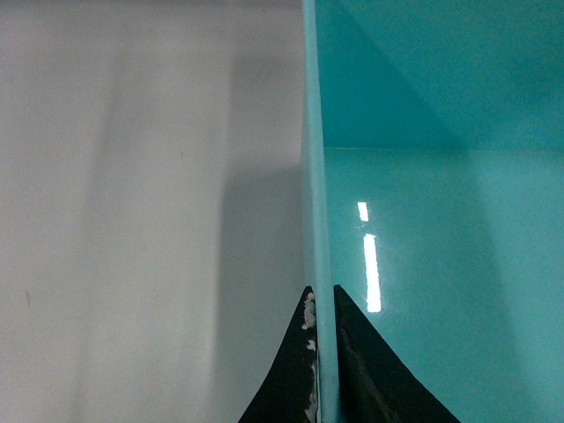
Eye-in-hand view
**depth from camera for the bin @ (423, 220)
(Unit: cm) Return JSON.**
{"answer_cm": 19.7}

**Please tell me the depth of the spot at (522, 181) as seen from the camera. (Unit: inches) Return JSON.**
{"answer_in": 8.3}

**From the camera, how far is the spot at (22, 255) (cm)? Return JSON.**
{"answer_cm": 19.0}

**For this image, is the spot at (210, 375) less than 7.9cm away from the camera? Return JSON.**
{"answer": false}

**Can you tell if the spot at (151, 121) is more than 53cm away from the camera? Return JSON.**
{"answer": false}

